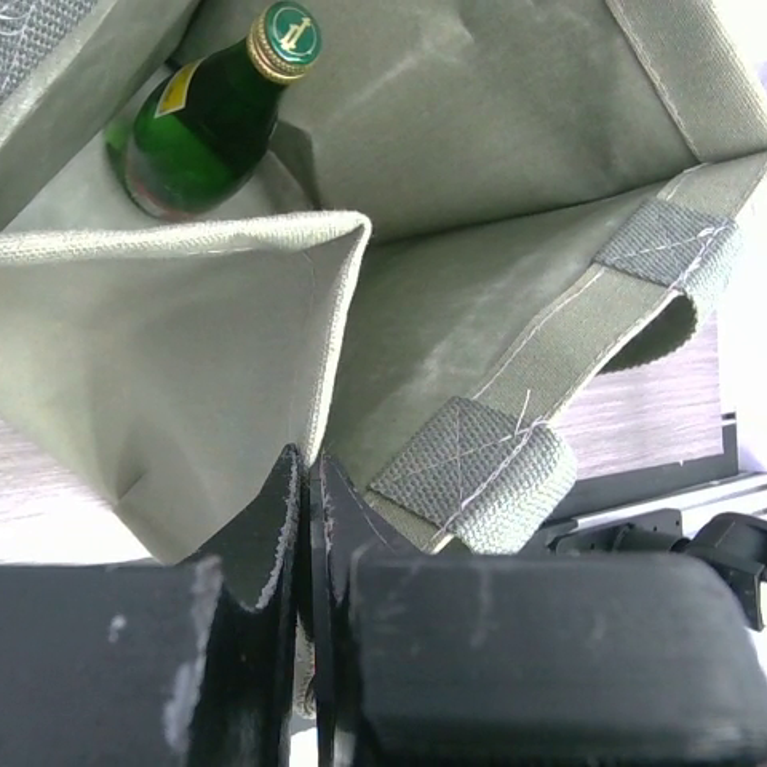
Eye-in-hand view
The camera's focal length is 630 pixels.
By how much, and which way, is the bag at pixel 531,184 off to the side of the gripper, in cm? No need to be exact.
10 cm right to line up with the bag at pixel 531,184.
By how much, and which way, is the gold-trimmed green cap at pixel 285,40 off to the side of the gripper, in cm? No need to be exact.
1 cm left to line up with the gold-trimmed green cap at pixel 285,40.
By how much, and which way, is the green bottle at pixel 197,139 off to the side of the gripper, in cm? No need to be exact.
6 cm left to line up with the green bottle at pixel 197,139.
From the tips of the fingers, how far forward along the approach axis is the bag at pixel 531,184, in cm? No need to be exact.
18 cm ahead.
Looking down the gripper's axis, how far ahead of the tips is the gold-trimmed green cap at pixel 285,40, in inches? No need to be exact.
About 7 in, forward only.
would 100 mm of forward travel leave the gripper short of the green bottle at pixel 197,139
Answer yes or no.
Yes
